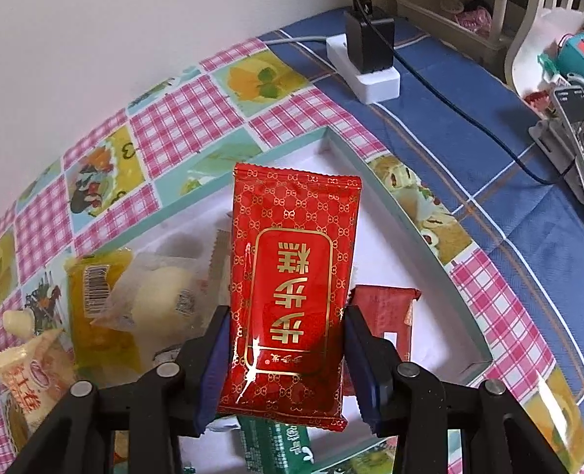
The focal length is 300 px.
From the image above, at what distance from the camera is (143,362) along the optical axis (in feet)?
0.687

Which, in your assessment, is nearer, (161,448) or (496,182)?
(161,448)

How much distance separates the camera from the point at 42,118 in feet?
0.946

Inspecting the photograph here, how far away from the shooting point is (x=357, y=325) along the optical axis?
0.102 meters

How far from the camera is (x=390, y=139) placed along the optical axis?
0.266 m

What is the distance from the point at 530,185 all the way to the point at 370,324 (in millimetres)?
213

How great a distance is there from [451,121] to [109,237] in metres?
0.375

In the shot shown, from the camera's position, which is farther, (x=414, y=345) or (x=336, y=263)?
(x=414, y=345)

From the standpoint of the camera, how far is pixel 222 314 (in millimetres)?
108

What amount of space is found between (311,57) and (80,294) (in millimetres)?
370

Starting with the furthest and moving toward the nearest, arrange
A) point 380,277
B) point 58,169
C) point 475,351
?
1. point 58,169
2. point 380,277
3. point 475,351

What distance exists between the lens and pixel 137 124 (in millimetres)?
330

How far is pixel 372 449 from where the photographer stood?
0.536ft

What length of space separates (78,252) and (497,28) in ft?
2.059

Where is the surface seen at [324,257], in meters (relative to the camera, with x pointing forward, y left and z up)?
(0.120, -0.013, -0.008)

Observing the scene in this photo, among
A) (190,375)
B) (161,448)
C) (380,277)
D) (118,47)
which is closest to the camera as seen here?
(161,448)

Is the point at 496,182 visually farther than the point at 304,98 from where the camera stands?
No

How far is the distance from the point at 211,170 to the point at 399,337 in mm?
225

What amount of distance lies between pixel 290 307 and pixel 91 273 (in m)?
0.183

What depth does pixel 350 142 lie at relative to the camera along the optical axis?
271 millimetres

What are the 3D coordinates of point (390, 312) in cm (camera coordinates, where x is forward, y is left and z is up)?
(17.7, -6.1, -4.7)

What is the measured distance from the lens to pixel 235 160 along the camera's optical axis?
28.4 centimetres

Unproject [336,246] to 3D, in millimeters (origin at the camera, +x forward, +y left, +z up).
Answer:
(122, -18, -4)
